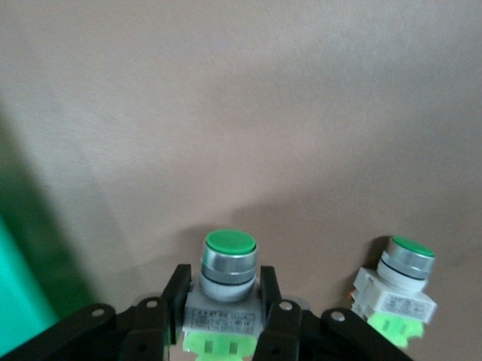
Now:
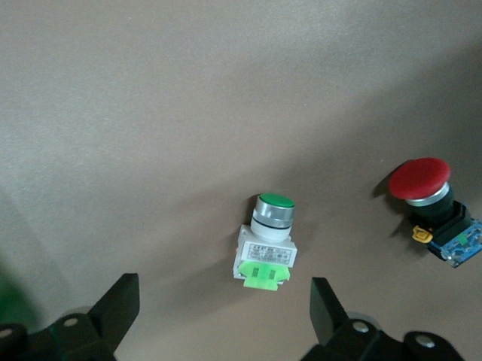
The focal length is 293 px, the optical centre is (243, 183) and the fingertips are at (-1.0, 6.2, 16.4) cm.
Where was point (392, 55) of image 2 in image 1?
out of view
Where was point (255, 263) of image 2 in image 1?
[388, 315]
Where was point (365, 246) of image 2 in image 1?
out of view
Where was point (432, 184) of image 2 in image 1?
out of view
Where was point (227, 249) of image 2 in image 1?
[342, 292]
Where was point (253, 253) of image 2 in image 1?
[389, 305]
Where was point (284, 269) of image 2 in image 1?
[417, 324]
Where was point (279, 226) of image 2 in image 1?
[419, 276]
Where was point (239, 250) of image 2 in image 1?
[361, 297]
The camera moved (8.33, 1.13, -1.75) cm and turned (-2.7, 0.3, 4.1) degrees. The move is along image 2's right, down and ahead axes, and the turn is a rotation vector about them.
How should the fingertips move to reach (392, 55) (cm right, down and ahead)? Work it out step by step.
Same point in image 1: out of view, so can't triangulate
Estimated depth ~ 19.5 cm
Right of the camera ~ 10.1 cm
Down from the camera ~ -8.7 cm
Offset = (right, down, depth) - fingertips = (10.1, -8.7, 19.5) - (-1.0, 6.2, 16.4) = (11.1, -14.9, 3.1) cm
Between the fingers? no
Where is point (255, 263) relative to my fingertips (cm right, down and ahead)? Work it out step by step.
Same point in image 1: (388, 315)
Lens distortion: small
Without the rotation = (388, 315) rotated by (2.7, -0.3, -4.1) degrees = (392, 288)
Shift in x = 392 - 255 = 137 px
Pixels from centre = 392 - 243 = 149 px
Depth = (focal length * move right - pixels from centre * move ahead) / shift = (293 * 8.33 - 149 * (-1.75)) / 137 = (2440.69 - (-260.75)) / 137 = 2701.44 / 137 = 19.7 cm
Right of the camera = (x - centre x) * depth / focal length = (255 - 243) * 19.7 / 293 = 0.8 cm
Down from the camera = (y - centre y) * depth / focal length = (263 - 183) * 19.7 / 293 = 5.4 cm
Offset = (right, down, depth) - fingertips = (0.8, 5.4, 19.7) - (-1.0, 6.2, 16.4) = (1.8, -0.8, 3.3) cm
Between the fingers? no
